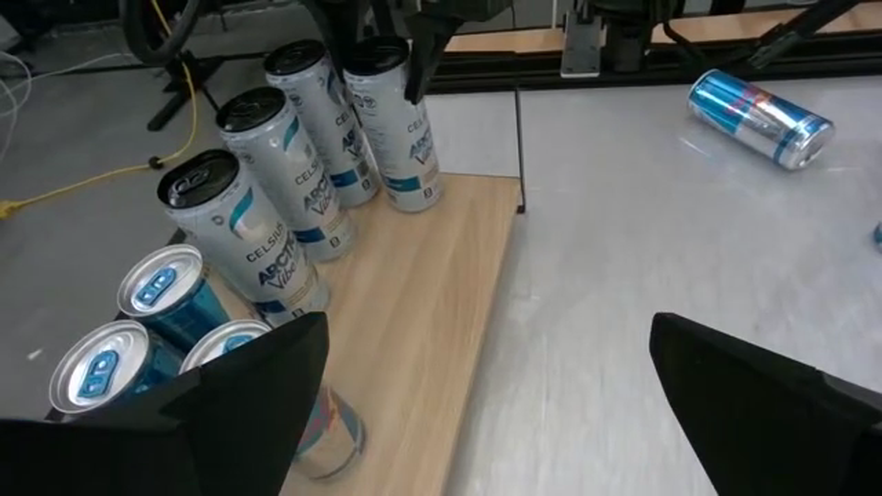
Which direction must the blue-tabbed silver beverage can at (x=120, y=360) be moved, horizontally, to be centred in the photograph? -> Right
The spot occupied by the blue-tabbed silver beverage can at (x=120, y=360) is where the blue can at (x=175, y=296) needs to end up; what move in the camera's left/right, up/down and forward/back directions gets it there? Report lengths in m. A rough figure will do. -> Left: 0.02 metres / down: 0.03 metres / back: 0.02 metres
